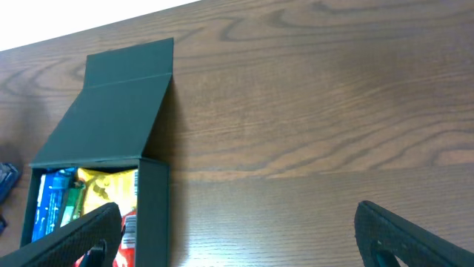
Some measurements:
Is the blue packet at (56, 181) on the gripper's right or left side?
Answer: left
Distance from the jaw tips to the blue packet at (56, 181) along the approach axis?
Answer: ~22.6cm
How should I move, left or right, to get my gripper in line with the lid?
Answer: left
